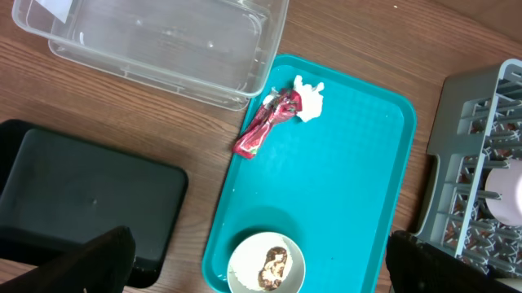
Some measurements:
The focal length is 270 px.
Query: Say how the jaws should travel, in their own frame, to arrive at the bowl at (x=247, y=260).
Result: 0.022 m left, 0.281 m down, 0.232 m forward
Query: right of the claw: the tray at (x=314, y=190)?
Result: yes
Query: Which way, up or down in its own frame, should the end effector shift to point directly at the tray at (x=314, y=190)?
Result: down
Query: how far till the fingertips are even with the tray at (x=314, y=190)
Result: about 0.315 m
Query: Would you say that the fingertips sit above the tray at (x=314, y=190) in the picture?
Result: no
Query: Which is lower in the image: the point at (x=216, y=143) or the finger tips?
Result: the finger tips
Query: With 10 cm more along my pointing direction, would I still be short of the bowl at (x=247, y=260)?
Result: yes
